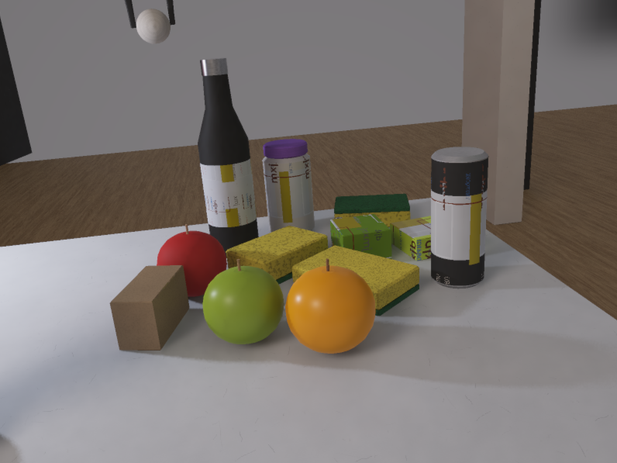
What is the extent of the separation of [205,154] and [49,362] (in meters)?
0.279

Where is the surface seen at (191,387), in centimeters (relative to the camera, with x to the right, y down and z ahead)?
(-9.1, 12.0, 43.3)

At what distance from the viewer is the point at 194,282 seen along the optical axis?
21.87 inches

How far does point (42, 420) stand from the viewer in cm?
40.6

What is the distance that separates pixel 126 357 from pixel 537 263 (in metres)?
1.918

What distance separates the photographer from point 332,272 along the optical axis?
45.0 centimetres

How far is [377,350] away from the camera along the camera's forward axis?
1.524 ft

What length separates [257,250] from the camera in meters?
0.610

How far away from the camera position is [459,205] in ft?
1.733

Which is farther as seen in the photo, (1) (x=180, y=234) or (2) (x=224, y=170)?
(2) (x=224, y=170)

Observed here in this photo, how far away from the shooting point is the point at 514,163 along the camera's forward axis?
244.2 cm

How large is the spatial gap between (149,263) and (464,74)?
7.551 ft

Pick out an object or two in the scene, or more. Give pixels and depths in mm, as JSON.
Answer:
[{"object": "sponge", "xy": [278, 251], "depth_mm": 604}, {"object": "can", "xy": [458, 215], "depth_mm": 532}, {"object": "box", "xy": [362, 235], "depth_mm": 626}]

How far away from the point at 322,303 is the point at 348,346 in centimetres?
4.3

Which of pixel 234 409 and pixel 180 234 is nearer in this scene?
pixel 234 409

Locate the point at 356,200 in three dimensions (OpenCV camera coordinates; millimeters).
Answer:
(67, -43, 779)

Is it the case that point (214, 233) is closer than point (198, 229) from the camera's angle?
Yes

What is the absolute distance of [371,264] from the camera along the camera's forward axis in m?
0.568
